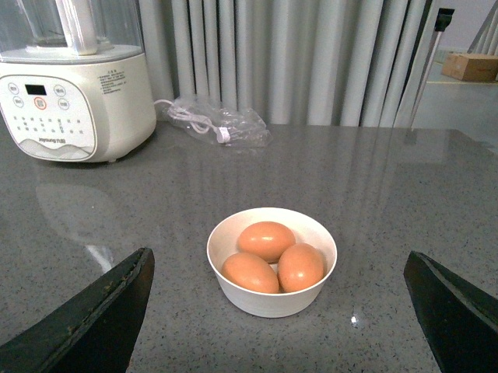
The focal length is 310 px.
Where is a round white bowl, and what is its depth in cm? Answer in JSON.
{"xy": [308, 231], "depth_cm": 31.5}
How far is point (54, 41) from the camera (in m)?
0.484
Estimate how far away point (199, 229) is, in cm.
38.4
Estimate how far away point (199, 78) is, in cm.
69.4
